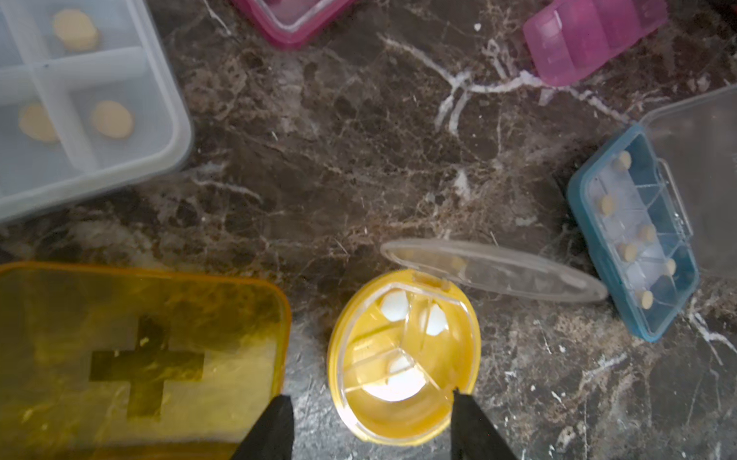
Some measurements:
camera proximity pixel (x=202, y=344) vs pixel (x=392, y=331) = Pixel (x=202, y=344)
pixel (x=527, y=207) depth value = 18.6 centimeters
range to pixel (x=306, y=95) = 14.1 centimeters
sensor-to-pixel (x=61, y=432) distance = 11.6 centimeters
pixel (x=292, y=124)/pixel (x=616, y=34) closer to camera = Pixel (x=292, y=124)
